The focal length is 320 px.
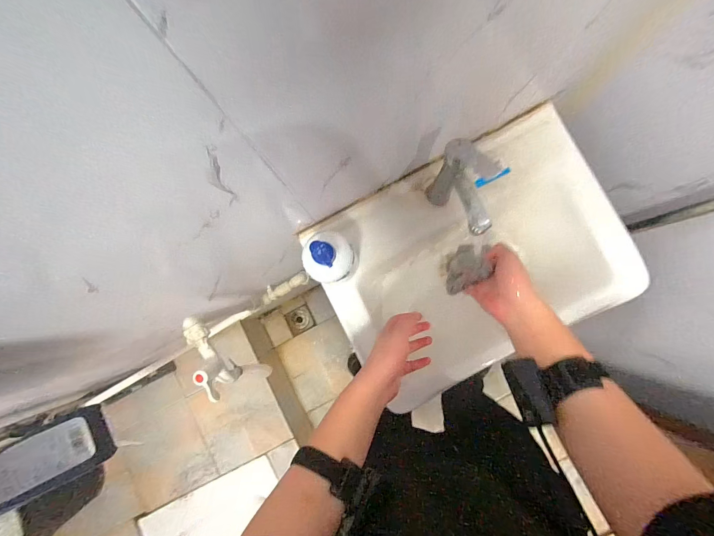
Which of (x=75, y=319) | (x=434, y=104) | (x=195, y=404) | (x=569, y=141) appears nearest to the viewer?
(x=434, y=104)

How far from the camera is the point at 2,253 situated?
0.442 m

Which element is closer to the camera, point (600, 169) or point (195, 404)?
point (600, 169)

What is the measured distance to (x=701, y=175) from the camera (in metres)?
0.480

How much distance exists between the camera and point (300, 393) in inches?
52.11

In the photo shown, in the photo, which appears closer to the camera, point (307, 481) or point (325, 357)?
point (307, 481)

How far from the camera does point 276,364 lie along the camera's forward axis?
1.333 meters

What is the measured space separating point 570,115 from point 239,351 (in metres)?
1.167

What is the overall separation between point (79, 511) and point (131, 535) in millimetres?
228

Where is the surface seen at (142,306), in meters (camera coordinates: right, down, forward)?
(-0.539, 0.096, 0.800)

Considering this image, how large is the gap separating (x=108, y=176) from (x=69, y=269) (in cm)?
19.1

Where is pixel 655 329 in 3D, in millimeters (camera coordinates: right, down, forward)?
(689, 142, 736)

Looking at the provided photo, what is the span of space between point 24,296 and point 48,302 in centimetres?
6.5

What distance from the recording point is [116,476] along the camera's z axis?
118.1 cm

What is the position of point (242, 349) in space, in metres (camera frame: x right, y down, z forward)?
(-0.424, 0.300, 1.178)

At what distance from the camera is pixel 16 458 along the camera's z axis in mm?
420

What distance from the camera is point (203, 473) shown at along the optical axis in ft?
3.825

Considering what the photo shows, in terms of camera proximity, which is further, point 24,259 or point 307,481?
point 24,259

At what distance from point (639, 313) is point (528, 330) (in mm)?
597

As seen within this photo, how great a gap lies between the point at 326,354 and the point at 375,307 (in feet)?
2.787

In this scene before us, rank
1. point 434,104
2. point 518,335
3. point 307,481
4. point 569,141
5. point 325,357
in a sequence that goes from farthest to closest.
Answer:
point 325,357 > point 569,141 > point 434,104 > point 518,335 > point 307,481

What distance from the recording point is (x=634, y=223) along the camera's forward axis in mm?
599

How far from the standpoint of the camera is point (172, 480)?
116.8 cm
